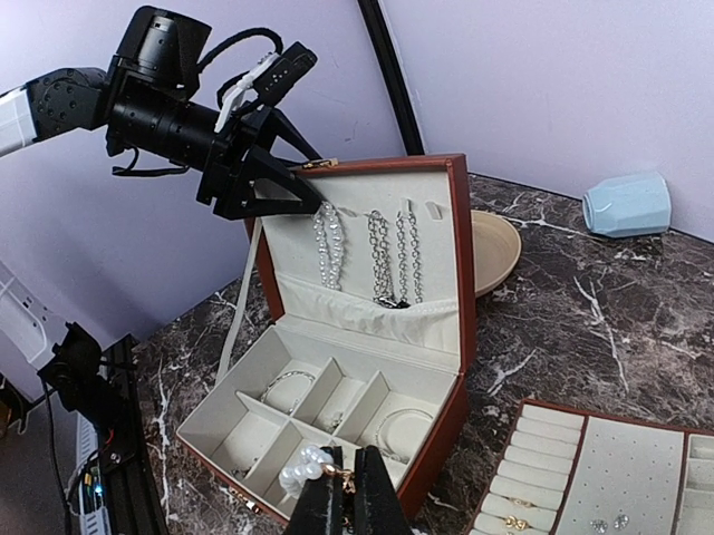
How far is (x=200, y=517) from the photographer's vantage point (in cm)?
30.8

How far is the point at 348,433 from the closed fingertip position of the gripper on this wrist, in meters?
0.250

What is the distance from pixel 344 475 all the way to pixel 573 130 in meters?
0.594

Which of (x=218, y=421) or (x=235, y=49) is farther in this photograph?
(x=235, y=49)

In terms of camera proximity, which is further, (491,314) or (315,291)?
(491,314)

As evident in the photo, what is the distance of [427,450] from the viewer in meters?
0.255

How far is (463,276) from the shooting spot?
0.267m

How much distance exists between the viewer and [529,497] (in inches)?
8.76

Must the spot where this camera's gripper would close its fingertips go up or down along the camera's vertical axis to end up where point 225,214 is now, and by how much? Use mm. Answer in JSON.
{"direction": "up", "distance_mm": 97}

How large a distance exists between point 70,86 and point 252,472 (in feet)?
1.206

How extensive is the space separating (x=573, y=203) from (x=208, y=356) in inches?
23.53

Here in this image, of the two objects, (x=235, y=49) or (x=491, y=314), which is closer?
(x=491, y=314)

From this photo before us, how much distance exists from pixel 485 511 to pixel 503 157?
59.3 cm

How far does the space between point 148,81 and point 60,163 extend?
1.231 feet

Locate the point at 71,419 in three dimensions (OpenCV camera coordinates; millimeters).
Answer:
(-451, 248, 482)

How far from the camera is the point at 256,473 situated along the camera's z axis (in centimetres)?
30.2

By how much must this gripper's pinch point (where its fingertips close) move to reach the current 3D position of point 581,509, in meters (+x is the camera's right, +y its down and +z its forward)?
(0.166, 0.119, 0.104)

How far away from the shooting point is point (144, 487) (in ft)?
1.149

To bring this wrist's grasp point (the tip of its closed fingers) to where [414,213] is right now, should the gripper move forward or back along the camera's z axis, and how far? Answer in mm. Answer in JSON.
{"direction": "forward", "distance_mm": 192}

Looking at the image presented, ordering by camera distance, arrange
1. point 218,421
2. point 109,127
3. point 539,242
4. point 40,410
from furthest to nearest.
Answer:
point 40,410 > point 539,242 > point 218,421 > point 109,127

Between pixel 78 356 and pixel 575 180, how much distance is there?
2.493 feet

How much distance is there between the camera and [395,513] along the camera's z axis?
0.063 m

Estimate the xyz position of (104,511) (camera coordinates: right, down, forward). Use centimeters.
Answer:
(-28.8, 28.8, 32.7)

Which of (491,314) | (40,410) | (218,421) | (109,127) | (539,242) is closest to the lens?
(109,127)

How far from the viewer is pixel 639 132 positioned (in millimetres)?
393

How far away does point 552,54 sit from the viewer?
0.441m

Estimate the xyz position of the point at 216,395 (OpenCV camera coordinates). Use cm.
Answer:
(-13.5, 13.1, 36.7)
